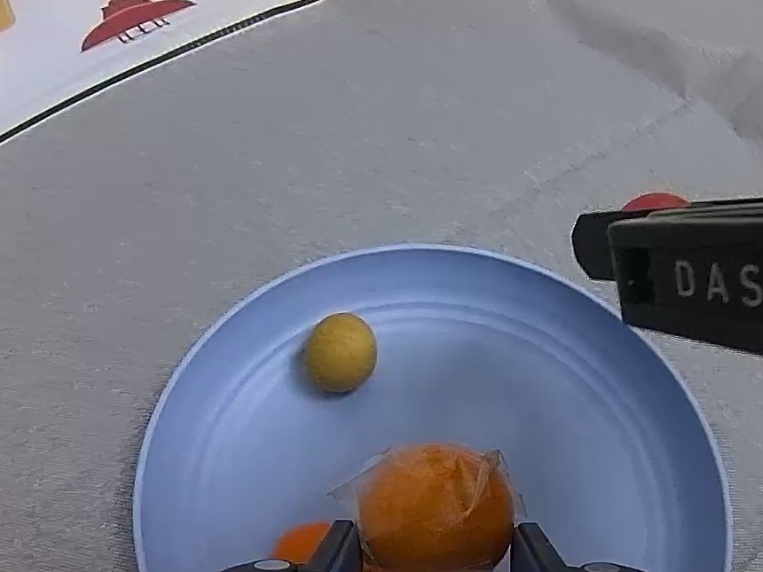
To reach the blue plate @ (x=494, y=356), does the small yellow fruit @ (x=342, y=351) need to go left or right, judging by the image?
Options: left | right
right
In the camera's frame, what displacement brings the small yellow fruit @ (x=342, y=351) to where the plastic-wrapped orange @ (x=436, y=507) is? Give left/right, up/down and forward/back.
Options: left 1.3 inches, down 1.5 inches, back 3.7 inches | left 1.3 inches, up 1.5 inches, back 3.7 inches | right 1.3 inches, up 1.5 inches, back 3.7 inches | right 1.3 inches, down 1.5 inches, back 3.7 inches
right 1.3 inches, down 1.5 inches, back 3.7 inches
Is the small yellow fruit @ (x=342, y=351) too wide to go between the gripper's fingers at their full opening of 0.45 inches?
Options: Yes | No
Yes
